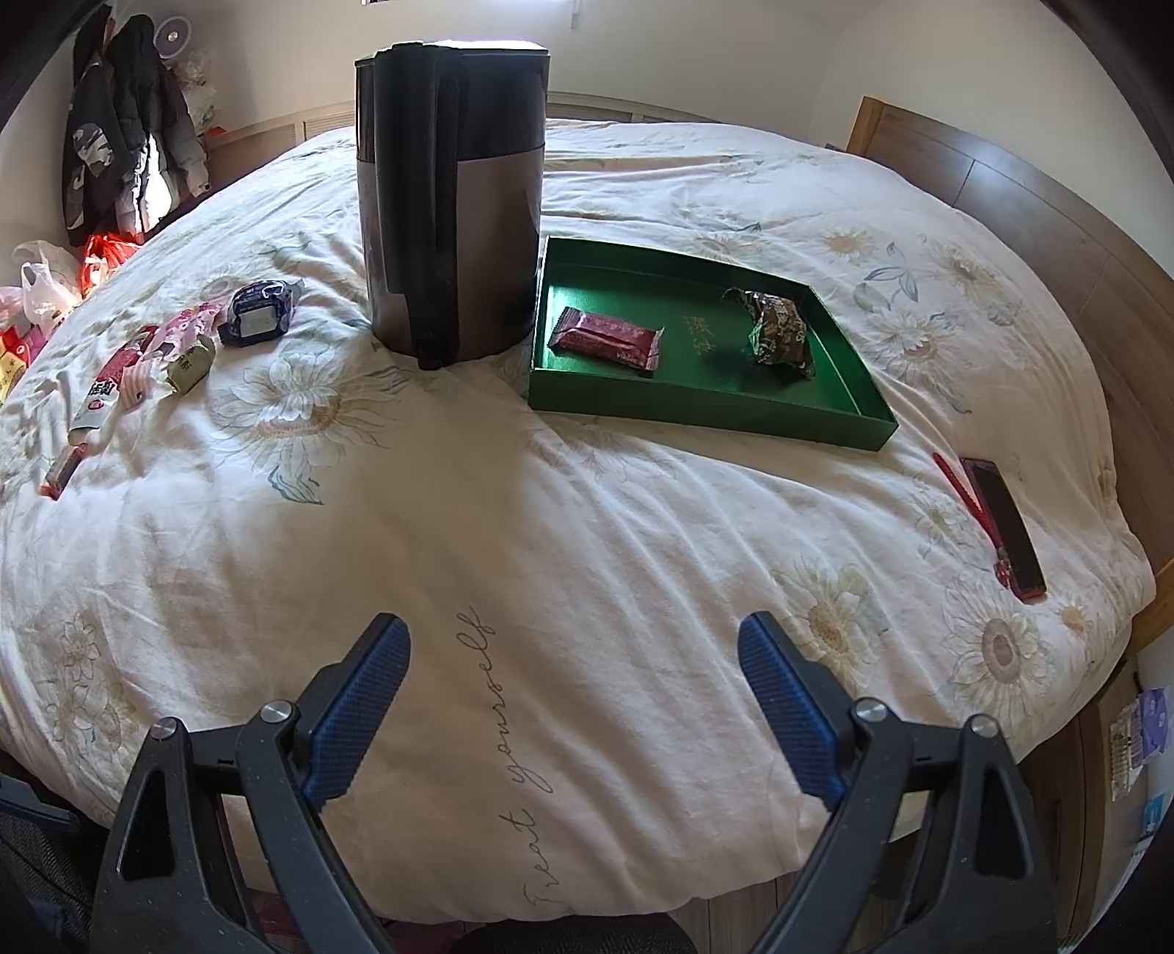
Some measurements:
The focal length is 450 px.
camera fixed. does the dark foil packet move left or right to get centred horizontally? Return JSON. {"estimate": "left"}
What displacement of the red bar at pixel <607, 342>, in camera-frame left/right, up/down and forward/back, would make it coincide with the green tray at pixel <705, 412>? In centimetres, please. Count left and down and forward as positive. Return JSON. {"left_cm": -6.5, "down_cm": 6.0, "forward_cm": -3.3}
